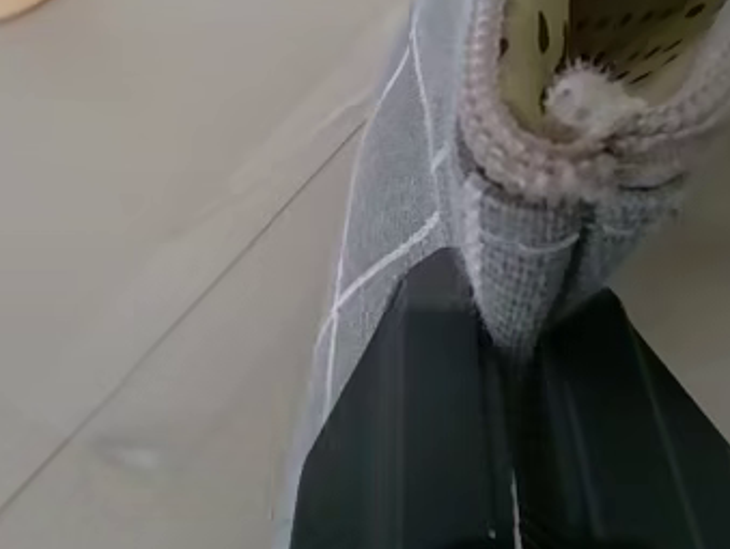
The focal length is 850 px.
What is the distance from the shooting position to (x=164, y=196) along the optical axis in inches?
10.49

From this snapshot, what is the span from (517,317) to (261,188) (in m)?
0.19

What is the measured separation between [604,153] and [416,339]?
0.02 m

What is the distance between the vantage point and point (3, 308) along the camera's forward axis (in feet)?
0.85

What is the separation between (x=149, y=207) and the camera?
0.27 metres

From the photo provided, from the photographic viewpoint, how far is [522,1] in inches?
2.72

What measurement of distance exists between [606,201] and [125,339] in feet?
0.61

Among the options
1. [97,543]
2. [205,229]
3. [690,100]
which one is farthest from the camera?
[205,229]

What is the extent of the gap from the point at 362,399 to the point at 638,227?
25 millimetres

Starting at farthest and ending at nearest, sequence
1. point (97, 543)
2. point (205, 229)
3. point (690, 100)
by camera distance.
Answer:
point (205, 229), point (97, 543), point (690, 100)

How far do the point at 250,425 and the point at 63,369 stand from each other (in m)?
0.07

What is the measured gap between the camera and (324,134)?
0.26 m

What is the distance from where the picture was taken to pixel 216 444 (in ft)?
0.63

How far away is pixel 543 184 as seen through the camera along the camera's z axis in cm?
6.0

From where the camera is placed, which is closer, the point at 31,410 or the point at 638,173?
the point at 638,173

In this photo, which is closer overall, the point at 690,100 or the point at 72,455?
the point at 690,100

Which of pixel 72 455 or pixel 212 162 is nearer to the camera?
pixel 72 455

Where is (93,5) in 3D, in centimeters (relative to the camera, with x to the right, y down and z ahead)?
(-12.9, -12.9, 40.6)

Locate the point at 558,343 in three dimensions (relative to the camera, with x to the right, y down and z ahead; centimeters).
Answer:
(1.6, 0.6, 7.1)

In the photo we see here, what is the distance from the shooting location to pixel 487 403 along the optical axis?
6.6 centimetres

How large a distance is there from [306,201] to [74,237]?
0.263ft

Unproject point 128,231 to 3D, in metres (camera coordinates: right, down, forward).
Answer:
(-0.071, -0.013, 0.261)

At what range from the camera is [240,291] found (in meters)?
0.22
